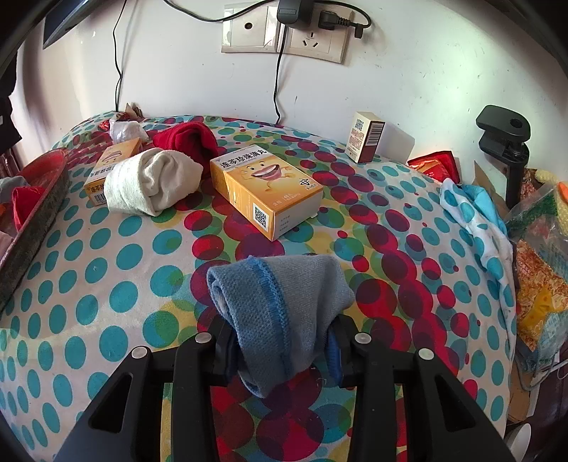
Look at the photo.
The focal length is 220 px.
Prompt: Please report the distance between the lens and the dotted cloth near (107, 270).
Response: approximately 126 mm

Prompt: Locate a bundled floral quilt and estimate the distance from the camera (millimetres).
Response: not in this picture

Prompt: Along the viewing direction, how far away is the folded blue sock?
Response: approximately 81 mm

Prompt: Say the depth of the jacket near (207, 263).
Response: jacket not found

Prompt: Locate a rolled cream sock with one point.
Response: (153, 185)

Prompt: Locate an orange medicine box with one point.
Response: (266, 192)

